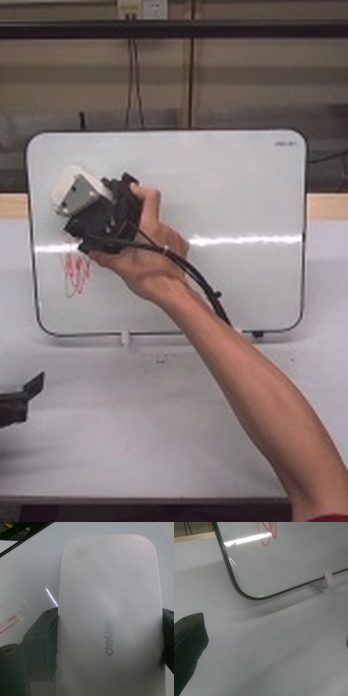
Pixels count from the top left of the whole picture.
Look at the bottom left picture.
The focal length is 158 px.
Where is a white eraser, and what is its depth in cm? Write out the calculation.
Position in the image: (110, 612)
Opposite edges: (59, 615), (161, 615)
Apparent size = 161 − 59 = 102 px
Real size ≈ 5.7 cm
Depth = focal length × real size ÷ apparent size = 158 × 5.7 ÷ 102 = 8.8 cm
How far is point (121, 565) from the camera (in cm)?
9.3
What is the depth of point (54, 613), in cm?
9.0
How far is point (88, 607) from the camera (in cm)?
8.9
